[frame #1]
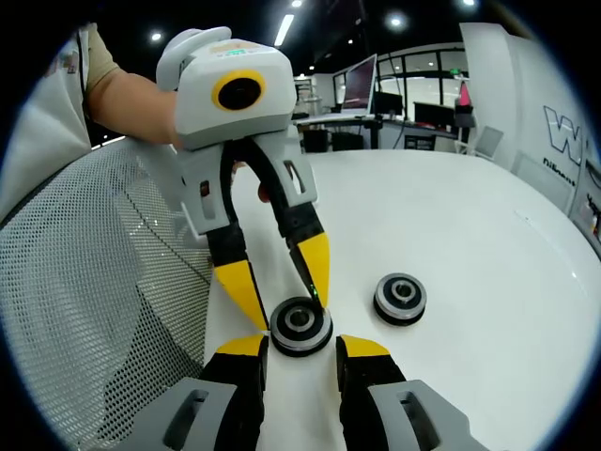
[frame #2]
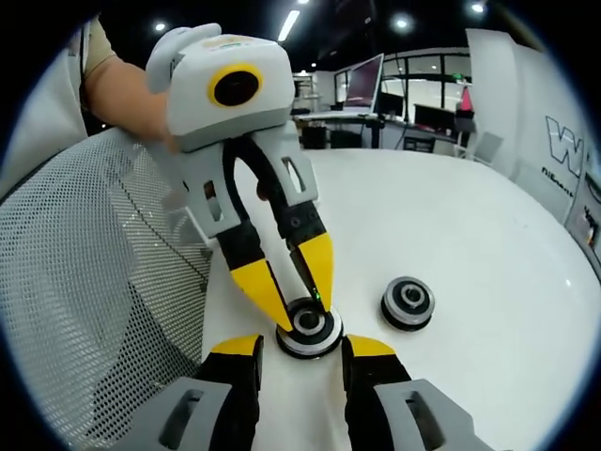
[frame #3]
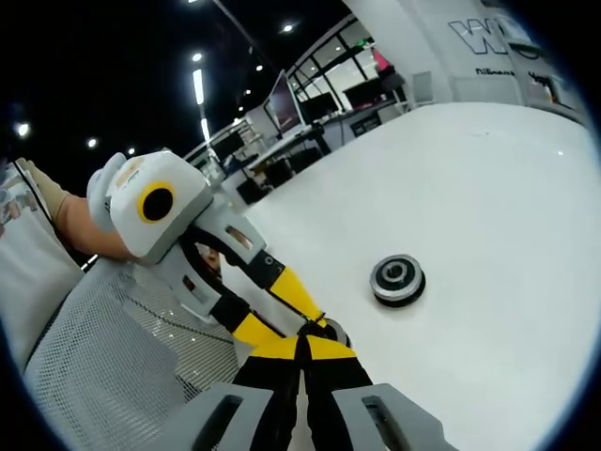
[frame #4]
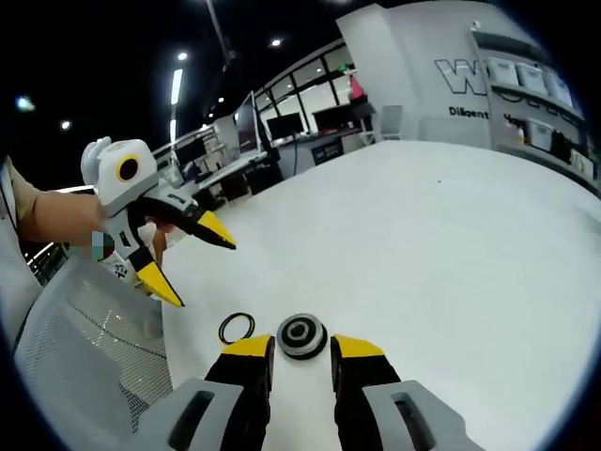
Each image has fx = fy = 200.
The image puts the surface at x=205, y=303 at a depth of 25 cm.
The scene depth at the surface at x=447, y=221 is 25 cm.
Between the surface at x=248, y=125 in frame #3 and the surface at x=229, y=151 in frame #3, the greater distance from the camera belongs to the surface at x=248, y=125 in frame #3.
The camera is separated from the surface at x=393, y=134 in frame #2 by 168 cm.
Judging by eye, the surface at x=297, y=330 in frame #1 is 12 cm from the camera.
